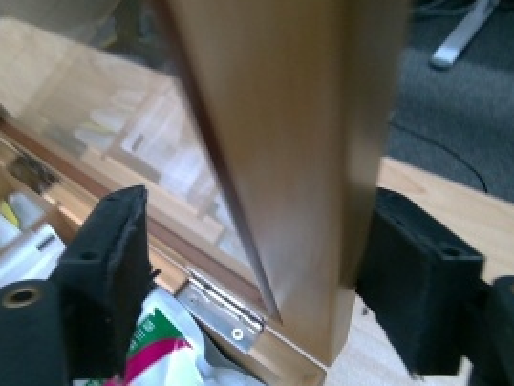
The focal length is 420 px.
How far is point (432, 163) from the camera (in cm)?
115.8
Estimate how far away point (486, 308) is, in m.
0.066
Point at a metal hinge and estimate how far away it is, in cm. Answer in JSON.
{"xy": [209, 304], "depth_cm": 17.2}
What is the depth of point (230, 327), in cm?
16.5
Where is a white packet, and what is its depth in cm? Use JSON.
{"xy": [172, 383], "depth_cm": 16.6}
